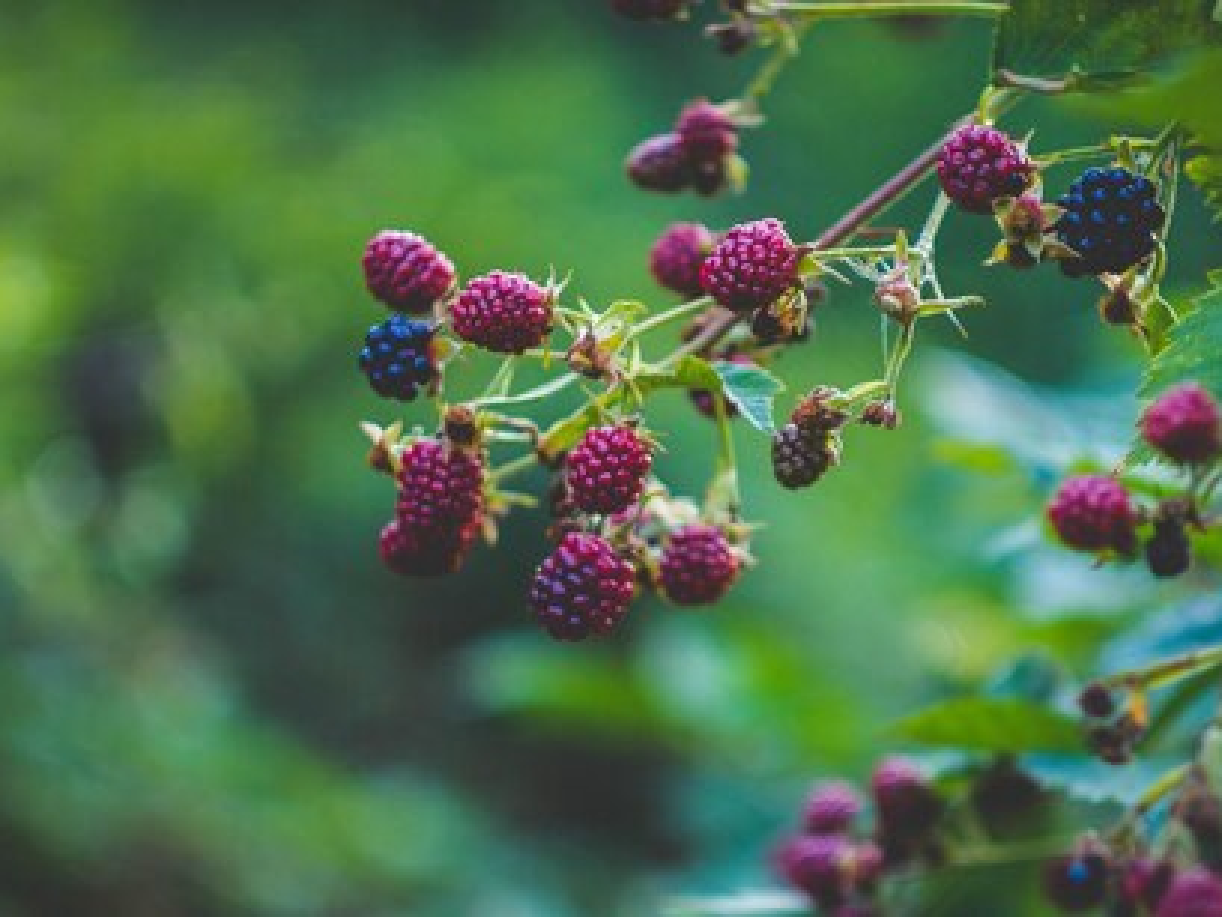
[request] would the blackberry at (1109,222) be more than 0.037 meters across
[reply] No.
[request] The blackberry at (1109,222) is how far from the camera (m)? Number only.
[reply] 0.354
